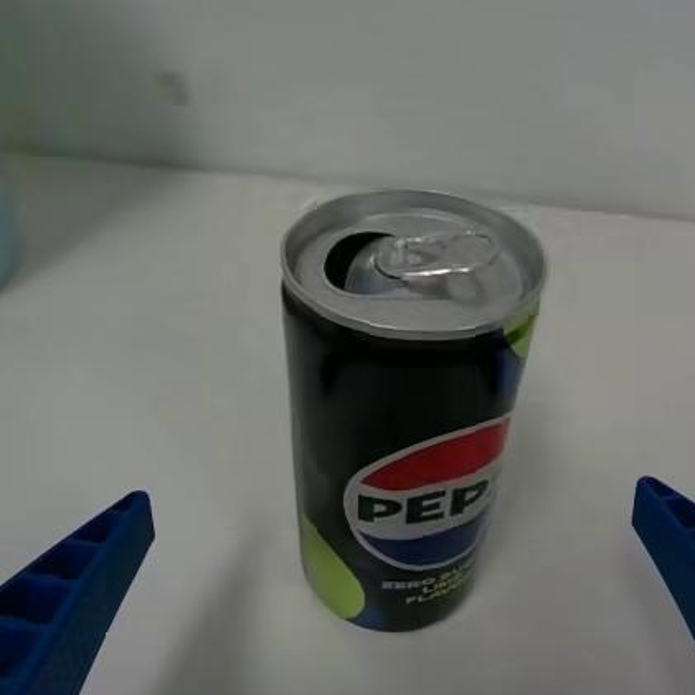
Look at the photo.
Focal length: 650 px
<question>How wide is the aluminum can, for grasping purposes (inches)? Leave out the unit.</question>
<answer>1.8</answer>
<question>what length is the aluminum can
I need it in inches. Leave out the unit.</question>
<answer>4.4</answer>
